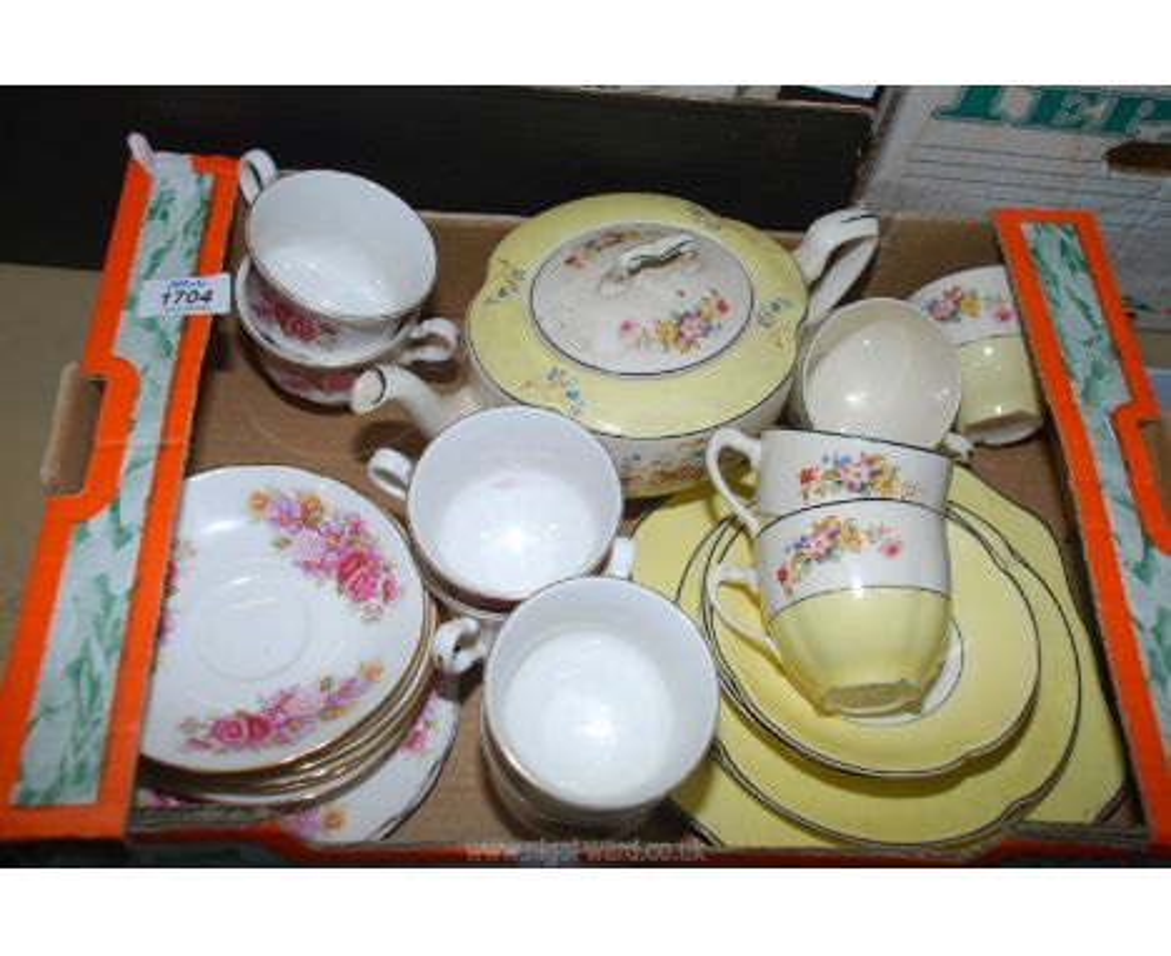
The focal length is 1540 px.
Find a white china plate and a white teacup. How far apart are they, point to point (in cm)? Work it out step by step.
White china plate: at (278, 619), depth: about 66.3 cm
White teacup: at (506, 504), depth: about 67.8 cm
Offset across the image: about 10.9 cm
Depth offset = 67.8 - 66.3 = 1.5 cm
Total distance = sqrt(offset across the image^2 + depth offset^2) = sqrt(10.9^2 + 1.5^2) = 11.0 cm
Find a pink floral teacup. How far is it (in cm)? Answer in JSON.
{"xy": [846, 601], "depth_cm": 59.1}
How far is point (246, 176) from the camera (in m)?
0.676
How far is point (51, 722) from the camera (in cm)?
54.1
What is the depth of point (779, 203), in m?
0.754
